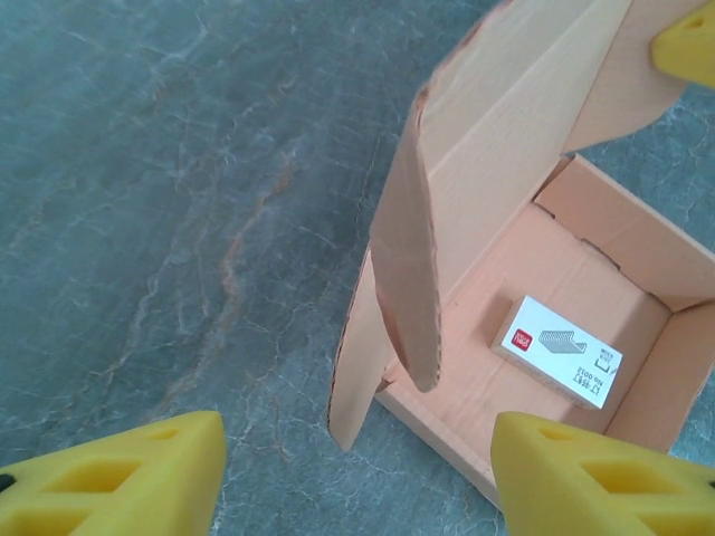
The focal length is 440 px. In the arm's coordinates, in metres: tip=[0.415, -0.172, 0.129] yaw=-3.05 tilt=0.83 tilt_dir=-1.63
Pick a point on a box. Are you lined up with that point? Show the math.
Box: pixel (534, 340)
Spot straight below the gripper: (319, 434)
Gap right in the picture: about 0.101 m
Gap up in the picture: about 0.042 m
Picture right, in the arm's axes = (cos(yaw), sin(yaw)) = (cos(-3.05), sin(-3.05)) = (-0.996, -0.091)
Picture up, in the arm's axes = (-sin(yaw), cos(yaw)) = (0.091, -0.996)
Move = gap right * picture right + gap up * picture up = 0.101 * (-0.996, -0.091) + 0.042 * (0.091, -0.996) = (-0.097, -0.051) m
Goal = tip + move = (0.415, -0.172) + (-0.097, -0.051) = (0.318, -0.223) m
Length of the move = sqrt((-0.097)^2 + (-0.051)^2) = 0.110 m
Lined up (within 0.02 m)? 0.110 >= 0.02, so no
